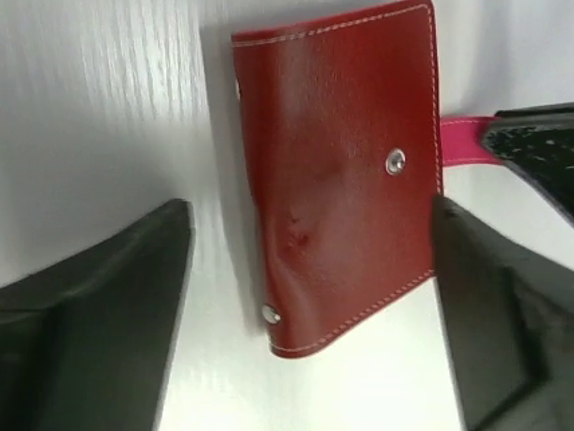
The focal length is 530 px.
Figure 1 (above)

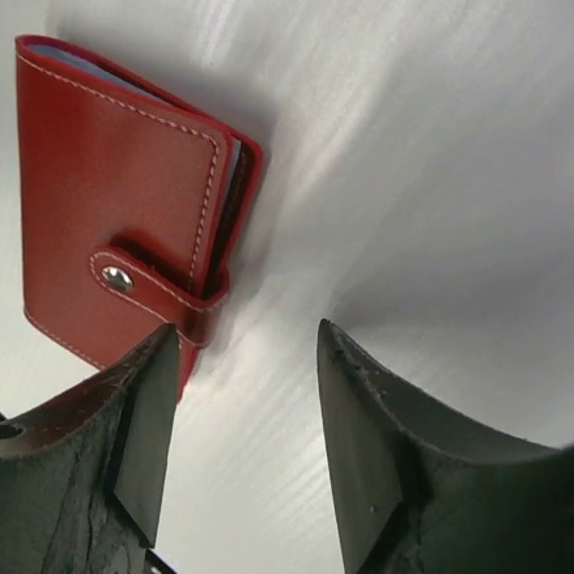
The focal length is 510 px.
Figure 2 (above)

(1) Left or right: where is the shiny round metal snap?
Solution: left
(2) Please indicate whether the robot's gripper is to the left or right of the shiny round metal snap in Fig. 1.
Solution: left
